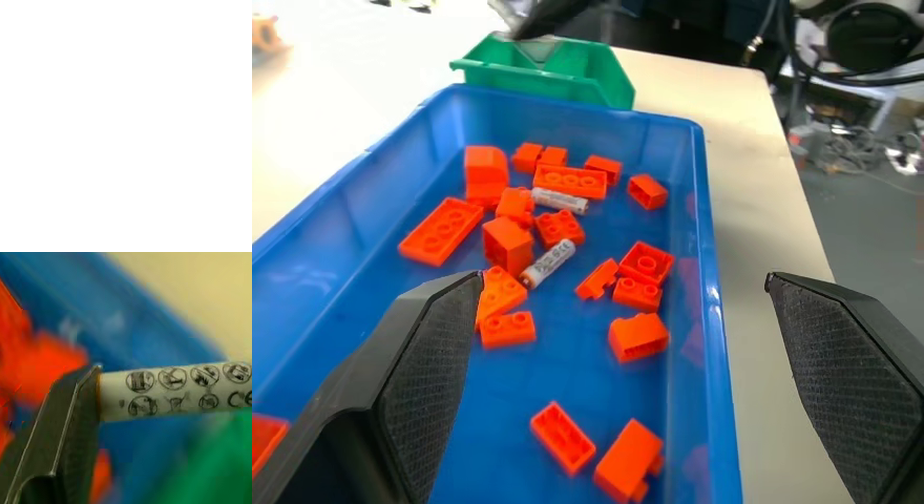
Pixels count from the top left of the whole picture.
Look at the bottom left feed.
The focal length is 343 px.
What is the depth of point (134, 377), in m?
0.09
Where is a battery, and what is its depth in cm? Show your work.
Location: (184, 390)
Endpoints: (182, 365), (187, 413)
Span in the image = sqrt((187 - 182)**2 + (413 - 365)**2) = 48 px
Actual span ~ 1.3 cm
Distance = focal length * actual span / span in the image = 343 * 1.3 / 48 = 9.3 cm
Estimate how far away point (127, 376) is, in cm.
9.2
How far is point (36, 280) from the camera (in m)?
0.21
